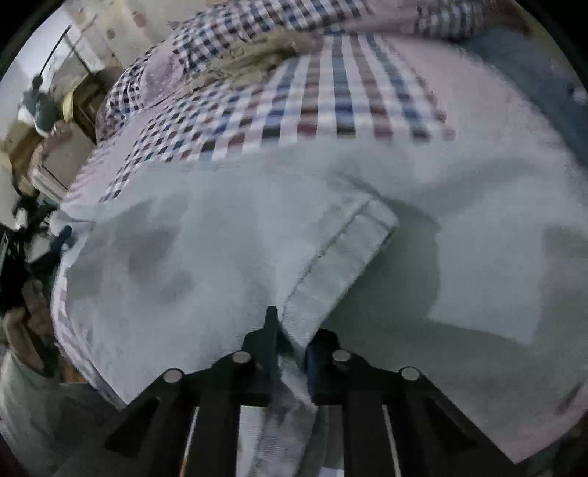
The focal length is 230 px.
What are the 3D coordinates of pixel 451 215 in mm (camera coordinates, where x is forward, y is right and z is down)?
(158, 139, -34)

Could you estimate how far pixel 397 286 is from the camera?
0.150 m

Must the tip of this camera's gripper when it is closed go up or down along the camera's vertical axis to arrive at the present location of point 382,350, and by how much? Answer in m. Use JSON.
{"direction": "down", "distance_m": 0.029}

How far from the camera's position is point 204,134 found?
0.331m

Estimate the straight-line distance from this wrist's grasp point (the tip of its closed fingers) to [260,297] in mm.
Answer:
32

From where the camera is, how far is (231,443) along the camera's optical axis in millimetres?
42

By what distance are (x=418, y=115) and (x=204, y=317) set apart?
35.4 cm

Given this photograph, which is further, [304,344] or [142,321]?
[142,321]

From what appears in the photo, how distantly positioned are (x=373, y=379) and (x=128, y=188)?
36.7 cm

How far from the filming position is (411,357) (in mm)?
127

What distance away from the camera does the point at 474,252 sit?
140 millimetres

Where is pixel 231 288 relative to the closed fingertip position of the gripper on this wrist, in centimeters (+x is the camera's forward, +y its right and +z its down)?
(3.4, -4.4, -1.2)

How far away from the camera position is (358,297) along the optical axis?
0.153 metres

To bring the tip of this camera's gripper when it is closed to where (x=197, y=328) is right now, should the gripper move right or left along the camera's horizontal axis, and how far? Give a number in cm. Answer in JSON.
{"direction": "left", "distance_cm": 7.1}

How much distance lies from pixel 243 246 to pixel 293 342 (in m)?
0.096

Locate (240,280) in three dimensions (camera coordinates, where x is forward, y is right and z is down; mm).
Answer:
(163, -35, 19)

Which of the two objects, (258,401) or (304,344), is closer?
(258,401)

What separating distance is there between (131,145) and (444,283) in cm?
74.4

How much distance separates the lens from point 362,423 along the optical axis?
0.159 ft

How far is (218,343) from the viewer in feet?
0.487

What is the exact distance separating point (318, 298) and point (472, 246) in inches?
5.67

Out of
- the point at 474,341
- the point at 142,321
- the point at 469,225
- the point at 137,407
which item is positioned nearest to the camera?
the point at 137,407

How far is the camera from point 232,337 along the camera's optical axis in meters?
0.148

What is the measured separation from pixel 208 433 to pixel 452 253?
18.8 cm

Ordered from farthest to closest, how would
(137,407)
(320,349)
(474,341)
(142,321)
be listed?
1. (142,321)
2. (474,341)
3. (320,349)
4. (137,407)

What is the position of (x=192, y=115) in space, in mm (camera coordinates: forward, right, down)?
(398, -212, -306)

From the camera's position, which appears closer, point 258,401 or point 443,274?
point 258,401
